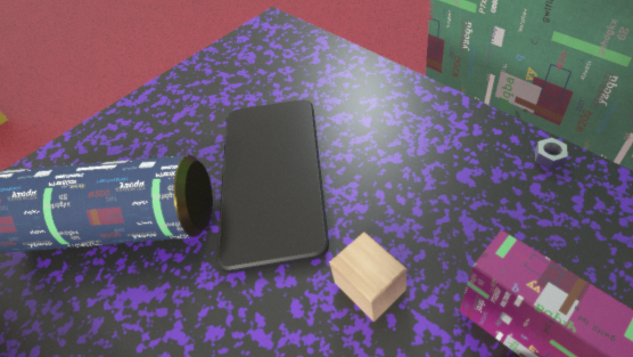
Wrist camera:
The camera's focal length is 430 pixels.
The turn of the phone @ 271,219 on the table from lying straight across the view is 85°.
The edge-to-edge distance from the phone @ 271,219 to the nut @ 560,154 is 154 millimeters.
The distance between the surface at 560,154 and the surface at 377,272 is 162 millimeters.
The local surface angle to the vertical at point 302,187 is 90°.
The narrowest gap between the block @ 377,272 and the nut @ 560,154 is 137 millimeters.
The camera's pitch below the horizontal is 51°.
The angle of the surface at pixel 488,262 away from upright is 90°.
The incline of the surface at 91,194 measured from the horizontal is 25°.
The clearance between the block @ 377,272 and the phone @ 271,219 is 19 millimeters.
